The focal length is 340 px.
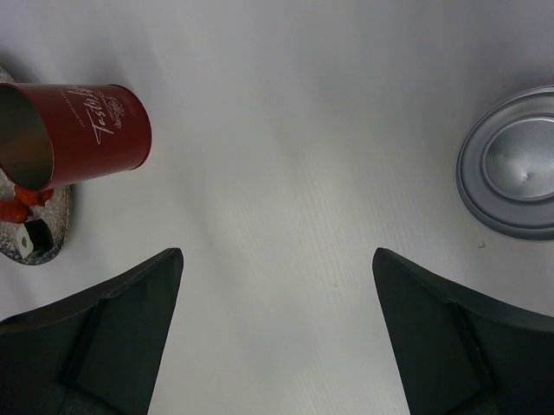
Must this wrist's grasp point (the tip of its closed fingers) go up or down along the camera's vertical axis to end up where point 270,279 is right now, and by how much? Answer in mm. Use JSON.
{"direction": "down", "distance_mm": 46}

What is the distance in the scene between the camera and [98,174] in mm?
303

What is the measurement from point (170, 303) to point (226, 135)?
190 mm

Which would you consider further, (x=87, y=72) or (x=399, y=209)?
(x=87, y=72)

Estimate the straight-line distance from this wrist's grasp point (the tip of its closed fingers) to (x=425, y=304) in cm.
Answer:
6.8

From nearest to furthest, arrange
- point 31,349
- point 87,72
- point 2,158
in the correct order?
point 31,349
point 2,158
point 87,72

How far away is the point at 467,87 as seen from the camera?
21.1 centimetres

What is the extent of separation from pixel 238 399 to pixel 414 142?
34.5 centimetres

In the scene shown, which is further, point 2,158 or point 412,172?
point 2,158

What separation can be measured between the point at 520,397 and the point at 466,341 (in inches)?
0.58

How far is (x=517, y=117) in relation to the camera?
0.200 metres

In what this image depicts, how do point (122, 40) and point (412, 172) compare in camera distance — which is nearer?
point (412, 172)

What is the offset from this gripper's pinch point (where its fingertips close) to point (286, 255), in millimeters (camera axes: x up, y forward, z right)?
(-21, 158, 7)

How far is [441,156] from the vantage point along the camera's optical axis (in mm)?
230

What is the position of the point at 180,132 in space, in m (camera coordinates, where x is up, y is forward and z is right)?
(0.073, 0.315, -0.093)

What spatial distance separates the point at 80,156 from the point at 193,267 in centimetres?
15.4

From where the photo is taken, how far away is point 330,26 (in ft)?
0.768

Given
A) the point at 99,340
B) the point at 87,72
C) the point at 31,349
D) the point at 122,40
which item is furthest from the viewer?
the point at 87,72

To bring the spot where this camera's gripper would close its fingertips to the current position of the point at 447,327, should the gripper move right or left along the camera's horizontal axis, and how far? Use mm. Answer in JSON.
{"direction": "right", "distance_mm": 44}

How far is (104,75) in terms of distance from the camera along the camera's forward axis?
333 millimetres

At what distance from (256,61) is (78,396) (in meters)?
0.248

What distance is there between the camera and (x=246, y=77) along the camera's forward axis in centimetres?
27.1

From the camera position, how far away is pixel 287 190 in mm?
286

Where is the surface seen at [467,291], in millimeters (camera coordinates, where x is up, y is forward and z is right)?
(-22, 93, 52)

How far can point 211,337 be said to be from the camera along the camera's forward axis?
0.383m

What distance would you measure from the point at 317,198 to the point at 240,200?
0.074 m

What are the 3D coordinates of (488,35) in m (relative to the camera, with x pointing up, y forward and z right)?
(0.105, 0.199, 0.124)
